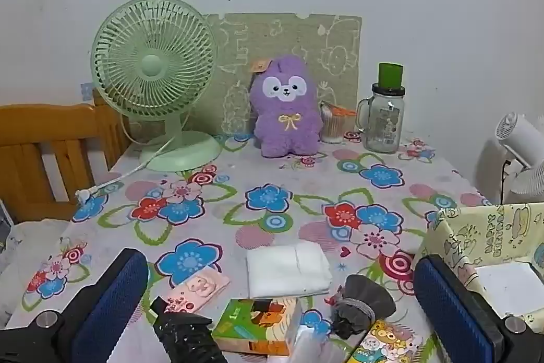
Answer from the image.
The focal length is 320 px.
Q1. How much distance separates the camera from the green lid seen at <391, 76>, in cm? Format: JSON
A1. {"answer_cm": 60.6}

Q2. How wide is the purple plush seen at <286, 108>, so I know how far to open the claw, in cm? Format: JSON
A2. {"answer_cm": 13.2}

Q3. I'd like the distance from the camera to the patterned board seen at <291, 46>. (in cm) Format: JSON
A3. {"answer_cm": 69.5}

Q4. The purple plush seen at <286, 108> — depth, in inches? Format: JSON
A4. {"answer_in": 24.8}

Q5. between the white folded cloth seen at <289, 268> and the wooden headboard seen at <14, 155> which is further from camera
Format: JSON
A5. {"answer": "wooden headboard"}

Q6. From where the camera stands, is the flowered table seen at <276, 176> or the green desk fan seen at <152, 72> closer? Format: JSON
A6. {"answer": "green desk fan"}

